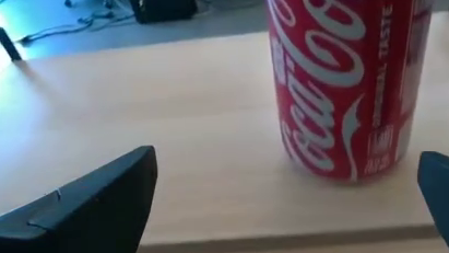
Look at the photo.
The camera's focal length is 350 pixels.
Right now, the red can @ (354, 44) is 0.047 m from the gripper tips.
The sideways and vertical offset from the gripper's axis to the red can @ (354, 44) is 0.021 m to the right and 0.031 m up.
